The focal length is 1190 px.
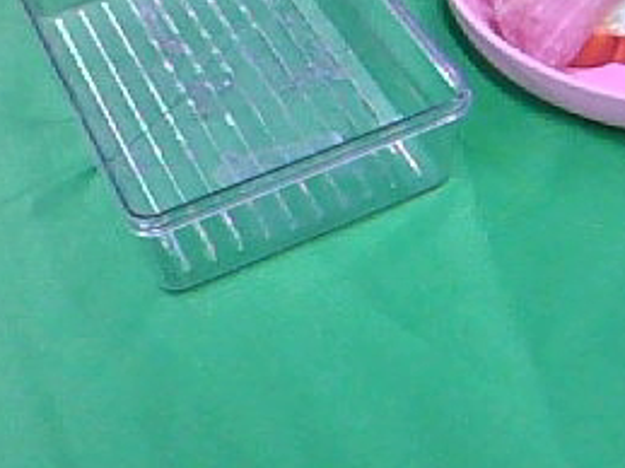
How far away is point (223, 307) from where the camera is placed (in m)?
0.438

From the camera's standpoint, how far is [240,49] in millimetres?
523

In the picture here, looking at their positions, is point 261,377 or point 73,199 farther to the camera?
point 73,199

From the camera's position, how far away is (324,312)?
0.434 metres

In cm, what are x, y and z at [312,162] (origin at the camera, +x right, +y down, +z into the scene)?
(0.0, -2.5, 41.8)

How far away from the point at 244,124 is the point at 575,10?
14.6 centimetres

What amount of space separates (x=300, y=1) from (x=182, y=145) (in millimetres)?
99

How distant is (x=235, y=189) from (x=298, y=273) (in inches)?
1.98

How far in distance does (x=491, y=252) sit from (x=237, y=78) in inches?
5.53

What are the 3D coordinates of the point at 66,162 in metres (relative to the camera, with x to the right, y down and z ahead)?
(-0.100, -0.029, 0.488)

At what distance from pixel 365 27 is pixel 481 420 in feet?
0.606

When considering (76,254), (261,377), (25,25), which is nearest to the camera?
(261,377)

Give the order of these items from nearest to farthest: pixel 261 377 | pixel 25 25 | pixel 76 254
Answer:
pixel 261 377 < pixel 76 254 < pixel 25 25

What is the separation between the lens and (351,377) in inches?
16.38

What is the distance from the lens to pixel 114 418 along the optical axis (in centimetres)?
41.3

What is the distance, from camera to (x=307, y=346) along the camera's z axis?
0.426m

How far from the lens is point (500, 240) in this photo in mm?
449

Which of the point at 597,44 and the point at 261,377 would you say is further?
the point at 597,44

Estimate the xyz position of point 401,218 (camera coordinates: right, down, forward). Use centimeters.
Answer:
(3.5, -0.6, 45.9)

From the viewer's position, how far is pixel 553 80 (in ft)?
1.528

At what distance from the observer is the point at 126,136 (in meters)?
0.495

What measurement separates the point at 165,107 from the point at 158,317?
0.106 metres

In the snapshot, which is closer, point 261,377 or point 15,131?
point 261,377
